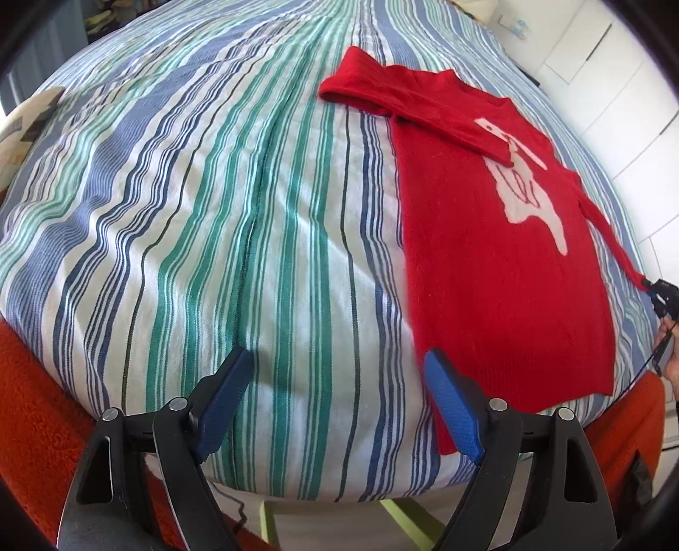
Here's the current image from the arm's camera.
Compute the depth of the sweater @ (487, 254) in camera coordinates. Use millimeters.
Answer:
Depth: 171 millimeters.
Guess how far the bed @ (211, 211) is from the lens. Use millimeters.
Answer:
Somewhere near 148 millimeters.
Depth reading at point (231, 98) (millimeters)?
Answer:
It's about 185 millimeters away.
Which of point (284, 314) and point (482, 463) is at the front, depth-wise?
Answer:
Point (482, 463), by the look of it.
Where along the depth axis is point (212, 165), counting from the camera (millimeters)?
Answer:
Looks like 159 millimeters.
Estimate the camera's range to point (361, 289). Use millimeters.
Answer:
141 millimeters from the camera.
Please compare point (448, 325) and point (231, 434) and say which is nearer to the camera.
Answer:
Should be point (231, 434).
